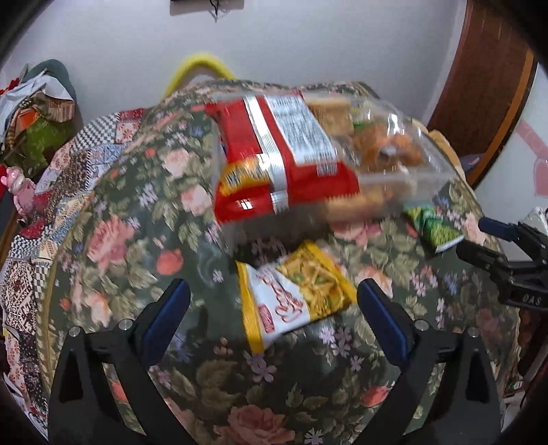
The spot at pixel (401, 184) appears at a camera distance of 6.3 in.
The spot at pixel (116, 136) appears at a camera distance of 21.3 in.
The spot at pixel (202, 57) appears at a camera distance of 35.6 in.
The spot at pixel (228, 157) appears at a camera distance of 4.5 in.
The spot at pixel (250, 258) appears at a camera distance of 7.0 in.
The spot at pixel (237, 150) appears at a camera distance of 4.6 in.
